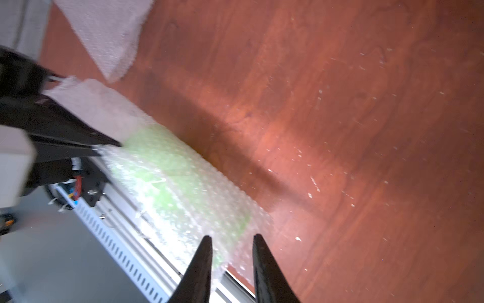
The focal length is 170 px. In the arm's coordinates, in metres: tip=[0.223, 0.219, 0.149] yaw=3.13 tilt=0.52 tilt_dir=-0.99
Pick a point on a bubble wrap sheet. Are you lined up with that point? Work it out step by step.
Bubble wrap sheet: pixel (192, 204)
Spot straight below the gripper: (267, 186)
Error right in the picture ≈ -0.062 m
Error up in the picture ≈ -0.003 m
Picture right, in the arm's axes = (cos(yaw), sin(yaw)) = (cos(3.13), sin(3.13)) = (-1.000, 0.012)
Picture up, in the arm's axes = (-sin(yaw), cos(yaw)) = (-0.012, -1.000)
Move = error right × picture right + error up × picture up = -0.062 × (-1.000, 0.012) + (-0.003) × (-0.012, -1.000) = (0.062, 0.002) m
Target = tip + move = (0.223, 0.219) + (0.062, 0.002) = (0.285, 0.221) m
Length of the move = √(0.062² + 0.002²) = 0.062 m
Lined up (within 0.02 m)? 0.062 ≥ 0.02, so no
